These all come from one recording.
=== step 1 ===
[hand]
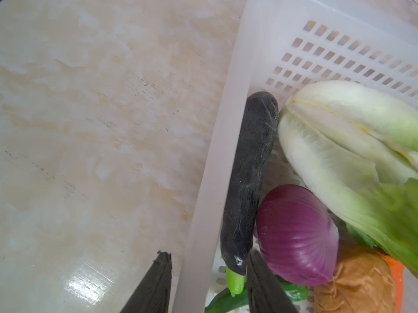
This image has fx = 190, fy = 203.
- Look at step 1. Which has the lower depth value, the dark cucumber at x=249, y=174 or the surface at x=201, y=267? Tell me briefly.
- The surface at x=201, y=267, I think.
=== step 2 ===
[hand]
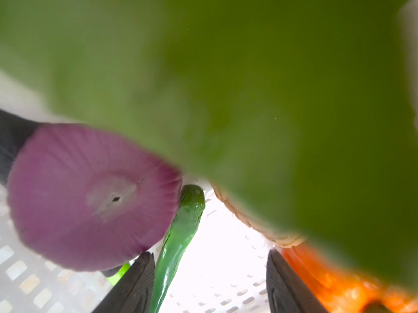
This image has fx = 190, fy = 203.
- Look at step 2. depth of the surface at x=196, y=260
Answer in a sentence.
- It's 6 inches away.
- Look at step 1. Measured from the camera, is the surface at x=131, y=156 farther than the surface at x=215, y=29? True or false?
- False
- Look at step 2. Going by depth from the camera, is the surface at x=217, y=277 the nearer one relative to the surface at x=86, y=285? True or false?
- False
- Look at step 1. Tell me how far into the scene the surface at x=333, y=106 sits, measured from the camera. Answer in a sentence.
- I'd estimate 6 inches.
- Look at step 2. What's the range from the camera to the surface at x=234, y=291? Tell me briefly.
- Approximately 6 inches.
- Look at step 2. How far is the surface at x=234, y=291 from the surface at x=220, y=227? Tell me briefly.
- Best guess: 2 inches.
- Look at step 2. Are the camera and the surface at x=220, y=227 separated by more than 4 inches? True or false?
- True
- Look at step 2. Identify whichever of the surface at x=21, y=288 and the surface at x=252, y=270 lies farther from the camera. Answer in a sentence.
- The surface at x=252, y=270 is the farther one.
